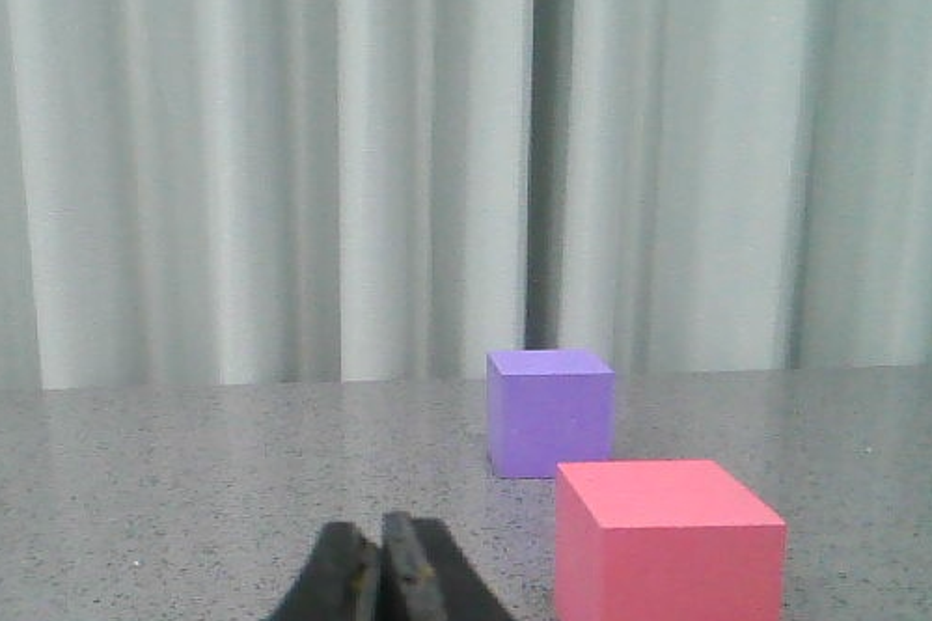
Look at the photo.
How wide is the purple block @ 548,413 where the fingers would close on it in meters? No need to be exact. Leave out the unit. 0.07
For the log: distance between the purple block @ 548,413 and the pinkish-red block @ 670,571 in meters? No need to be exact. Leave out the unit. 0.20
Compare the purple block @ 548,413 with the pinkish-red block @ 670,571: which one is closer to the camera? pinkish-red block
